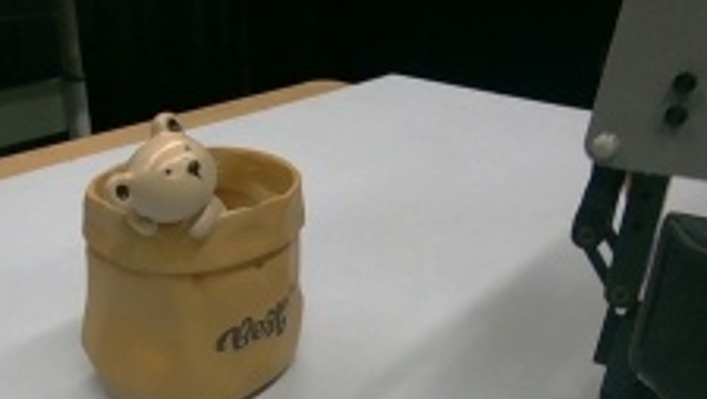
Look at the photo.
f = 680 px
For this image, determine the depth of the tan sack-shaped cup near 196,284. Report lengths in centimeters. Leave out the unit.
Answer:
21.3
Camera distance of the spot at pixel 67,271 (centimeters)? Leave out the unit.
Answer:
32.9
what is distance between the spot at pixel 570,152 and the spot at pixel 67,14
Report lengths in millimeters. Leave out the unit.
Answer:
1574
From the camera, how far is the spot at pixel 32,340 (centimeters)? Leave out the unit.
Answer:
27.4
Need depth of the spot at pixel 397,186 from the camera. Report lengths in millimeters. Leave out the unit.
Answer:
462
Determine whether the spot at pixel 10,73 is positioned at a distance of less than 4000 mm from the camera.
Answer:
Yes
